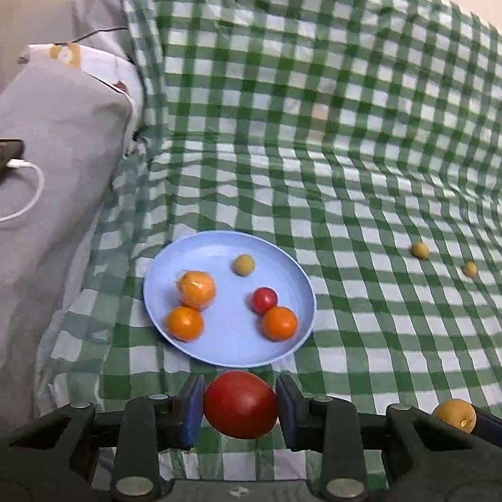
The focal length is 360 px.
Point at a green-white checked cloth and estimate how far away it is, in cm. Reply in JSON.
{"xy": [348, 167], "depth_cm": 63.7}
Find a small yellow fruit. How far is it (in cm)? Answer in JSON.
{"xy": [243, 265], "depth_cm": 43.1}
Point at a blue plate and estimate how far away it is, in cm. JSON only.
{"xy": [218, 249], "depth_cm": 45.3}
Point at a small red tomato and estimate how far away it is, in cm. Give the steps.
Location: (264, 300)
Edge pixels: (251, 309), (274, 291)
Apparent size = √((274 - 251)² + (309 - 291)²) = 29 px
Real size ≈ 3.3 cm
Depth = focal length × real size / apparent size = 360 × 3.3 / 29 = 41.0 cm
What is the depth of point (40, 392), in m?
0.276
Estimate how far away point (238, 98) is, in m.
0.607
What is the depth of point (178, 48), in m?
0.526
